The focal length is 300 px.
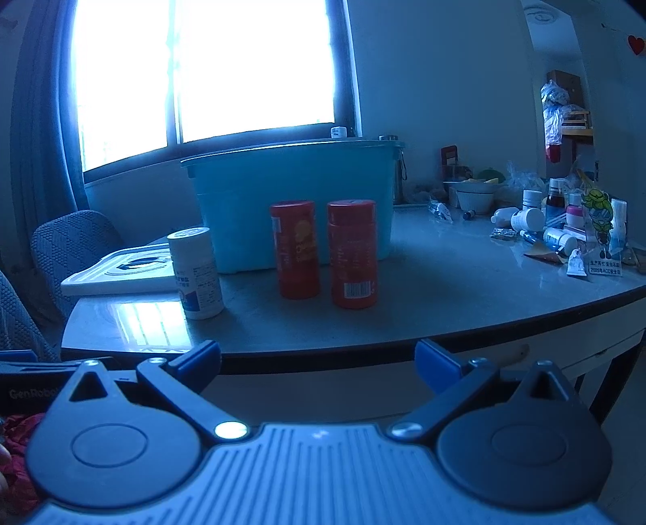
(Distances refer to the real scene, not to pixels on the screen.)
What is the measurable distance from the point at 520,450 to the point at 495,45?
1.42m

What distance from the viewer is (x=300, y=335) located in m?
0.27

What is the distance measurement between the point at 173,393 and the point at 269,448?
3.3cm

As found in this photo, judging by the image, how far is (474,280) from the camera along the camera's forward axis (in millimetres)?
345

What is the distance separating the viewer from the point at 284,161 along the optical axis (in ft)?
1.19

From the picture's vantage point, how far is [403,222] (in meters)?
0.69

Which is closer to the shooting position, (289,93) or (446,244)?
(446,244)

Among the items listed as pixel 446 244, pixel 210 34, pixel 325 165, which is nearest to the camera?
pixel 325 165

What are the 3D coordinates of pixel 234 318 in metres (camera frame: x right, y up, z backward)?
(-0.087, -0.051, -0.303)

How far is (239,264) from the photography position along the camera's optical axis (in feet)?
1.40

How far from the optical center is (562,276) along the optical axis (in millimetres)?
326

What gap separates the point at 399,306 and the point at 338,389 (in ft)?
0.37

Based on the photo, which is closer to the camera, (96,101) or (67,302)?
(67,302)

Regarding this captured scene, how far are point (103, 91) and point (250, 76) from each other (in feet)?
2.44

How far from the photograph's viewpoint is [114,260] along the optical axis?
53.7 centimetres

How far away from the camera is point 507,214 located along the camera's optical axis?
581 mm

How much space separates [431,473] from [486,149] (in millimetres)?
1221

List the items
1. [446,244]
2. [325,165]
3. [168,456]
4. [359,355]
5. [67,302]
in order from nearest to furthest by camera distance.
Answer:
[168,456], [359,355], [325,165], [446,244], [67,302]

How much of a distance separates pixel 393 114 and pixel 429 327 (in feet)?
2.97

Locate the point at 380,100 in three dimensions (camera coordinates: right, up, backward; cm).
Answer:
(21.2, 58.3, -91.0)

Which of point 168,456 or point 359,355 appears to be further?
point 359,355

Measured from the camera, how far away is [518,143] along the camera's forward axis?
964mm

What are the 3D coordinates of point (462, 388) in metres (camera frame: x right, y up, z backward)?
(0.038, -0.032, -0.070)
